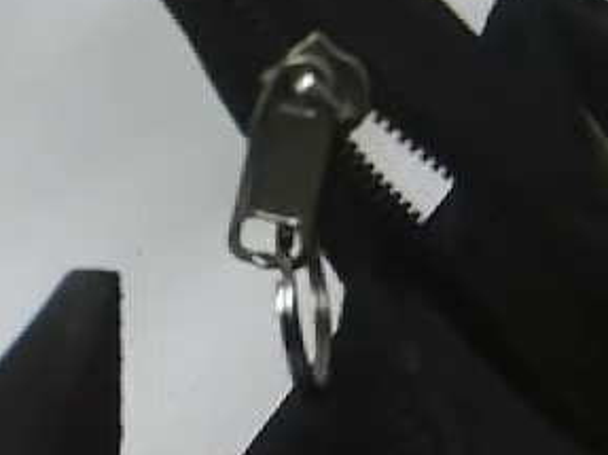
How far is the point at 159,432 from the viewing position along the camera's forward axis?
0.312 metres

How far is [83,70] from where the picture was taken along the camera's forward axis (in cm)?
35.0

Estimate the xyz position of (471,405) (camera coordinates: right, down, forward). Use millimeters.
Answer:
(14, 15, 90)

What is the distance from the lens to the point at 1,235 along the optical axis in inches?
13.24

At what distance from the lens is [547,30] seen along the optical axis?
0.464 feet

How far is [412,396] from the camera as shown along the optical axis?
91 mm

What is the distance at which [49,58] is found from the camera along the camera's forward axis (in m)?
0.353

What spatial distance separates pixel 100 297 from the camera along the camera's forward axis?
0.353 ft

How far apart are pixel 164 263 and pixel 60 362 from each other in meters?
0.233

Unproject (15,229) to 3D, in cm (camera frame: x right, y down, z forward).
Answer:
(-9.4, 0.1, 33.6)

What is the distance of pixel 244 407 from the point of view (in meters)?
0.310

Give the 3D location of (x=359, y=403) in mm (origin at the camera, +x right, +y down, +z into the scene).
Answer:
(5, 17, 107)

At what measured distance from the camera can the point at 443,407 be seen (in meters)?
0.089
